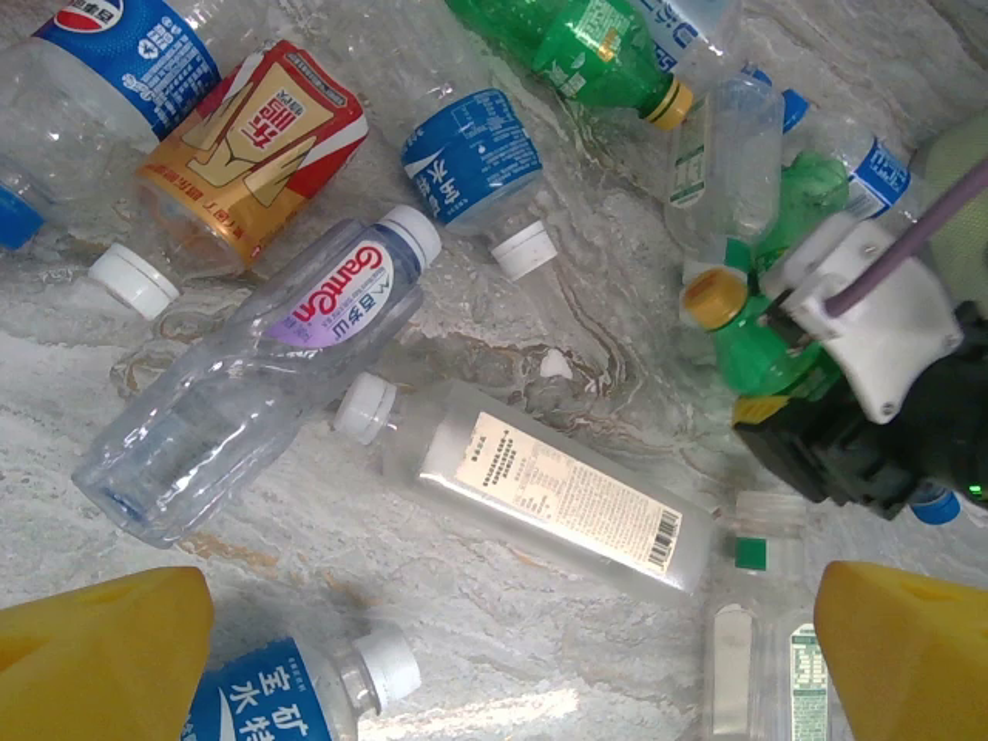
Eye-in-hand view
From the fingertips, how far forward (along the gripper axis) is the blue-labelled bottle near (286, 695), in centimeters? A rough figure will do.
=> 8 centimeters
Figure out if the end effector must move up or down in its own image frame to point at the blue-labelled bottle near (286, 695).
=> Down
Work out how far left or right the blue-labelled bottle near (286, 695) is from the claw. (Unit: centimeters) A rough figure will do.
=> Left 8 centimeters
